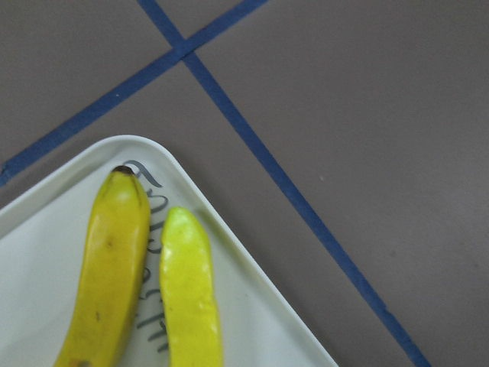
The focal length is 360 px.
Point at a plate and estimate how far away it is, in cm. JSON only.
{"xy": [43, 225], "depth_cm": 21.3}
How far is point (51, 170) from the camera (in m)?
0.22
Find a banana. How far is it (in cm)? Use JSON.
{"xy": [118, 233], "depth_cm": 18.8}
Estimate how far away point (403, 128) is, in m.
0.26
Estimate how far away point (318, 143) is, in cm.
24.9
